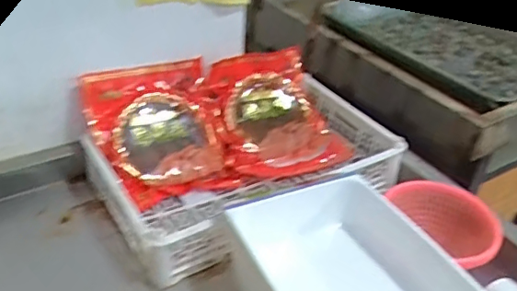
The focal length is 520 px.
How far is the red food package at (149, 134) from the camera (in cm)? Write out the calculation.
Edges: (104, 71), (147, 210)
Physical size ≈ 23.6 cm
Apparent size = √((147 − 104)² + (210 − 71)²) = 145 px
Distance = focal length × physical size / apparent size = 520 × 23.6 / 145 = 84.6 cm
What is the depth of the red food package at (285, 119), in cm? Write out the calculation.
Edges: (250, 53), (296, 175)
Physical size ≈ 23.4 cm
Apparent size = √((296 − 250)² + (175 − 53)²) = 130 px
Distance = focal length × physical size / apparent size = 520 × 23.4 / 130 = 93.6 cm
